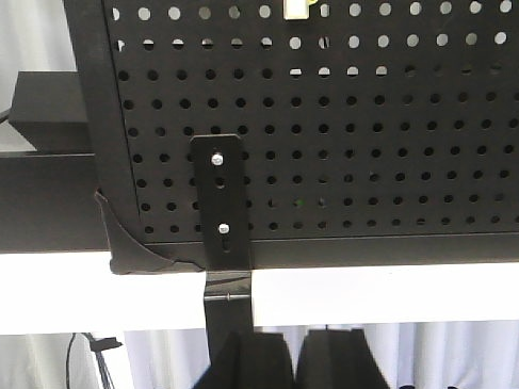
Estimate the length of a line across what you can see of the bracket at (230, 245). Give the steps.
Real size ≈ 2.9 cm
Edge pixels: (204, 247), (249, 244)
Apparent size = √((249 - 204)² + (247 - 244)²) = 45 px
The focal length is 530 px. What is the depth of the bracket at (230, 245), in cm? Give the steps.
Distance = focal length × real size / apparent size = 530 × 2.9 / 45 = 34.2 cm
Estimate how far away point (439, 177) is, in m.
0.33
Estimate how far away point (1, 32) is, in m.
0.98
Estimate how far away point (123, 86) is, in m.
0.30
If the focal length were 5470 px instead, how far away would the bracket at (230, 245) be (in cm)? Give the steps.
Distance = focal length × real size / apparent size = 5470 × 2.9 / 45 = 352.5 cm
